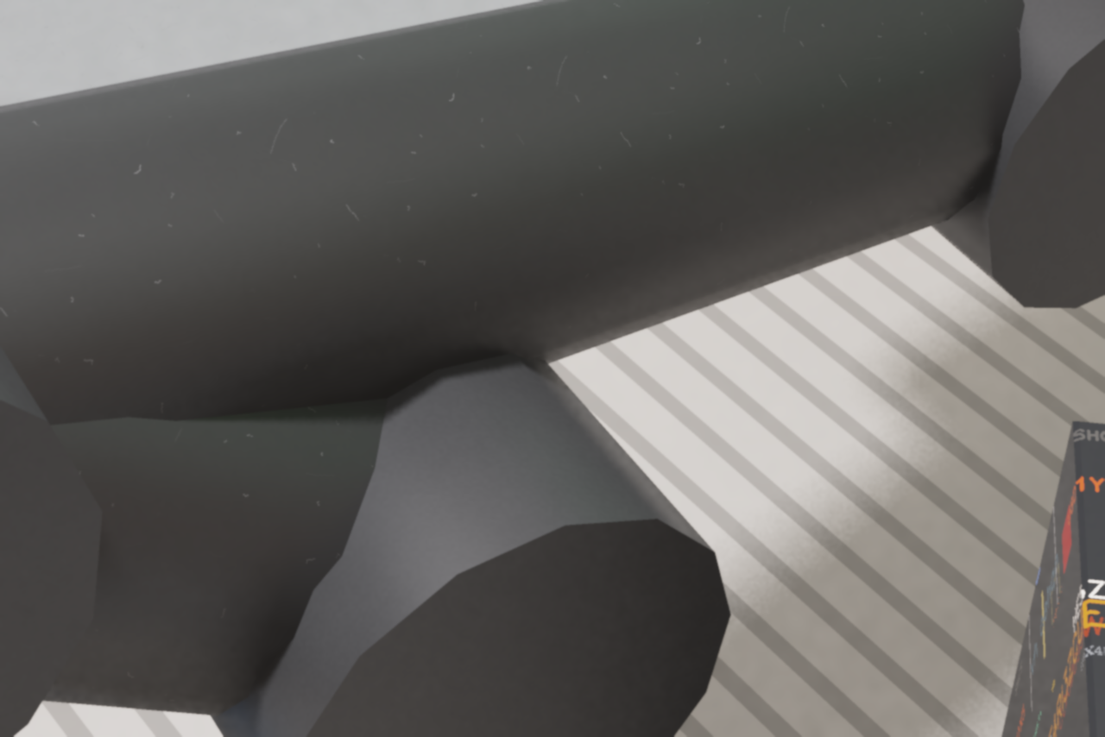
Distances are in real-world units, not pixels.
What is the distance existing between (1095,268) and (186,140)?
0.767 feet

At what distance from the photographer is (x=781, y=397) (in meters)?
0.650

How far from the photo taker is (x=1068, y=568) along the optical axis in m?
0.317

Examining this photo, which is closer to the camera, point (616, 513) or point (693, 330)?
point (616, 513)

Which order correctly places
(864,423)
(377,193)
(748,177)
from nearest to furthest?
(377,193), (748,177), (864,423)

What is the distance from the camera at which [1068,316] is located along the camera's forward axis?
676mm

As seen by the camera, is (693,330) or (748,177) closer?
(748,177)

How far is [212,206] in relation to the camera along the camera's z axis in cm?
29.4

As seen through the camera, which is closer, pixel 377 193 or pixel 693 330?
pixel 377 193

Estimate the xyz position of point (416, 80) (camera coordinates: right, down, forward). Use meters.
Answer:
(-0.020, -0.043, 0.329)

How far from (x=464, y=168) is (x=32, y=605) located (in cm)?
9.8

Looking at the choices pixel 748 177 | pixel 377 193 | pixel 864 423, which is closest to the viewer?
pixel 377 193

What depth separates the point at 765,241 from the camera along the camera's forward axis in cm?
38.1

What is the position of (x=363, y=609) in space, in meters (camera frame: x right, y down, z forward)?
(-0.026, 0.033, 0.305)

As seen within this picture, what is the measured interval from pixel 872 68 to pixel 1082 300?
0.102 meters

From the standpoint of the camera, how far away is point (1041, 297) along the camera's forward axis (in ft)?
1.514

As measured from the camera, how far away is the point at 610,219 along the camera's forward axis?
346 millimetres

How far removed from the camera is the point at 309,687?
0.307 m

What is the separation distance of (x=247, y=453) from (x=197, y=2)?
1808 millimetres

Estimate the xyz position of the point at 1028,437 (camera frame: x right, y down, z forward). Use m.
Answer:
(0.137, 0.020, 0.638)

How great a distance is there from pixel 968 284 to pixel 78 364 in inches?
17.79

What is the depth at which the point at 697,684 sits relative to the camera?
352 millimetres
